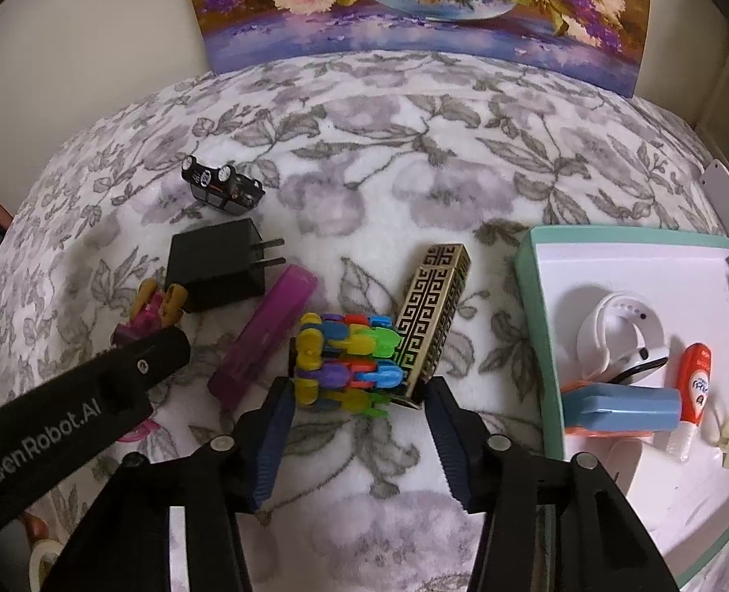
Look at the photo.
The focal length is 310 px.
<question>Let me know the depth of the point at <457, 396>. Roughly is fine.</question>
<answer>Its depth is about 0.13 meters.</answer>
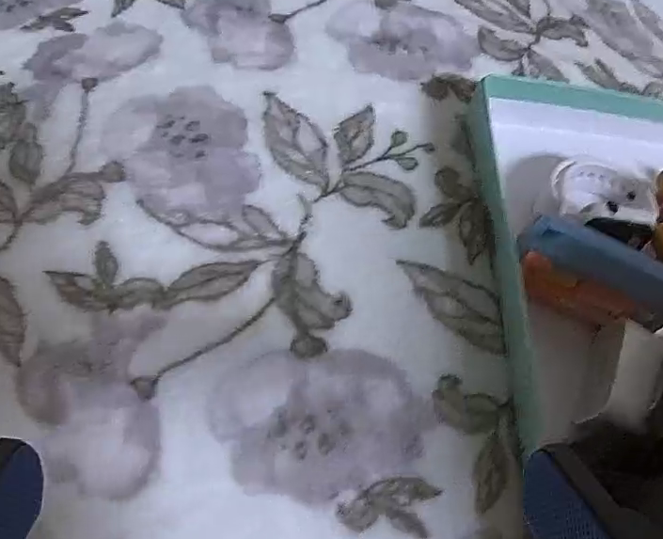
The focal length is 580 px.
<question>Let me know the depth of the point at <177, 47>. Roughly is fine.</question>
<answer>Its depth is about 0.26 meters.</answer>
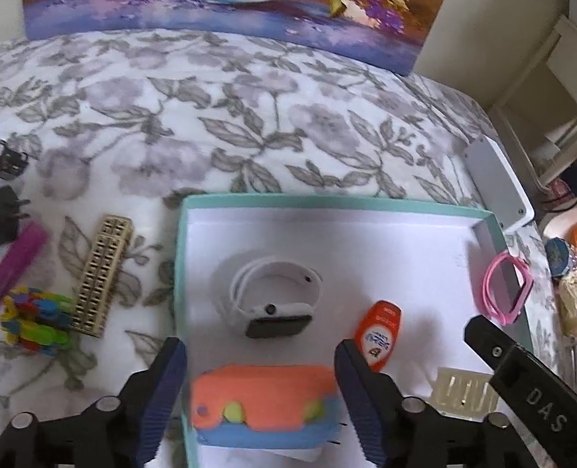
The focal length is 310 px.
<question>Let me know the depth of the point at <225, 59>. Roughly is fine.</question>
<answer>Its depth is about 0.31 meters.</answer>
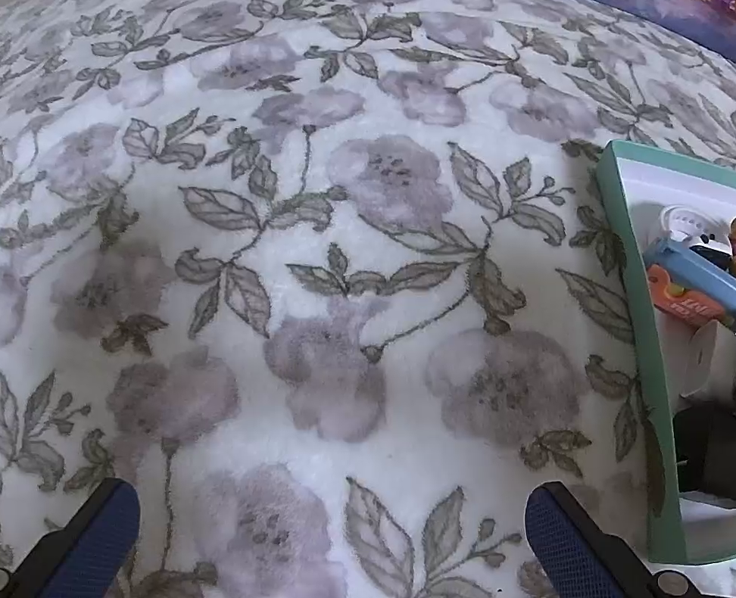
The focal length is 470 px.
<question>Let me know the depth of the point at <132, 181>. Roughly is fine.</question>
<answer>Its depth is about 0.25 meters.</answer>
